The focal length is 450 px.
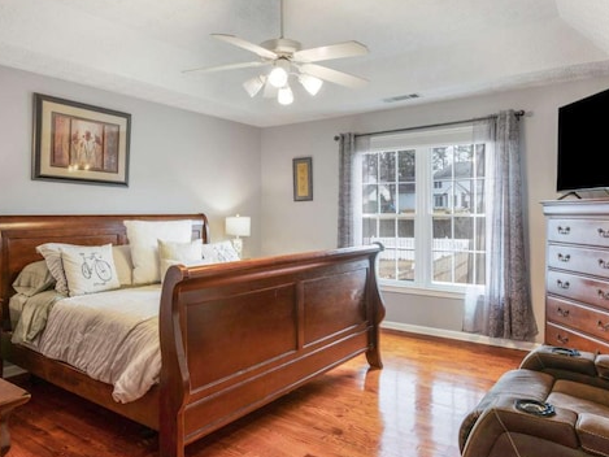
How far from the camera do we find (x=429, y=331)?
15.7 feet

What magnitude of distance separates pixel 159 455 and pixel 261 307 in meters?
0.97

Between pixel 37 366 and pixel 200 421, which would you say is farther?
pixel 37 366

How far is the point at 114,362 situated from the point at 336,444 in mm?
1329

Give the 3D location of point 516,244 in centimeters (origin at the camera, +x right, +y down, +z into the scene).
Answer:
(195, 15, 408)

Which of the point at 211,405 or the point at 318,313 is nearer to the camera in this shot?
the point at 211,405

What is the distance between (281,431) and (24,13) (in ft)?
10.7

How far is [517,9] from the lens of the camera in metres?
3.23

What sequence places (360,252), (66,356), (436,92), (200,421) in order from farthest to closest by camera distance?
(436,92) → (360,252) → (66,356) → (200,421)

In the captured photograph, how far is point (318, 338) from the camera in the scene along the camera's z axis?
10.6 feet

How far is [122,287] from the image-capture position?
367 centimetres

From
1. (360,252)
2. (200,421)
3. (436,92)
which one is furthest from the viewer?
(436,92)

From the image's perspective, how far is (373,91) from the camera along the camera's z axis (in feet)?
14.6

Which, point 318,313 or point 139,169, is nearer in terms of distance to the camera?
point 318,313

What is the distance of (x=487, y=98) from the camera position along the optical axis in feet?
14.2

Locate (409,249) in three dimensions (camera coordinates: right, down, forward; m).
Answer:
(1.17, 0.24, 4.95)

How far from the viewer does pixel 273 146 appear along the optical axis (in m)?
5.93

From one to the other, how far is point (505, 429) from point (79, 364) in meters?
2.40

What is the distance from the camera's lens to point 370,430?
2.73 metres

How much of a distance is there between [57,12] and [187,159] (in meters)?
2.02

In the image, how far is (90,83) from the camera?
403 cm

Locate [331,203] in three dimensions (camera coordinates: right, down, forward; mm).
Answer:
(334, -308, 5421)

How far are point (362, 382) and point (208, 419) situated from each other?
1.51 meters
